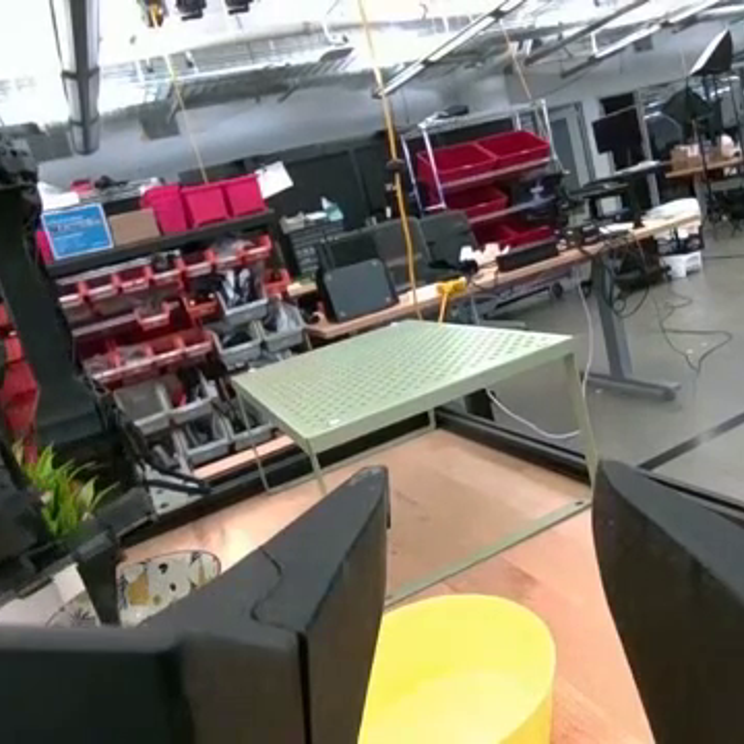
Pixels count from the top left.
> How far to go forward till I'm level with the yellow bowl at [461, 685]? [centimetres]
18.3 cm
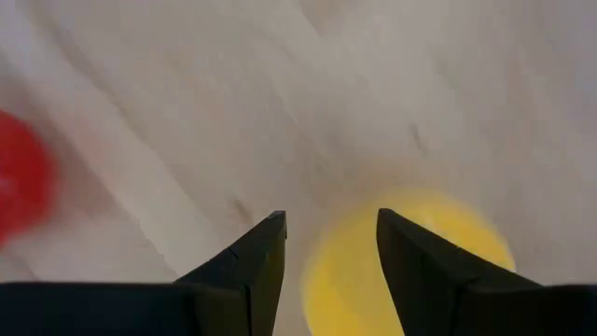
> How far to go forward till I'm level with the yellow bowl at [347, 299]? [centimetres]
8.5 cm
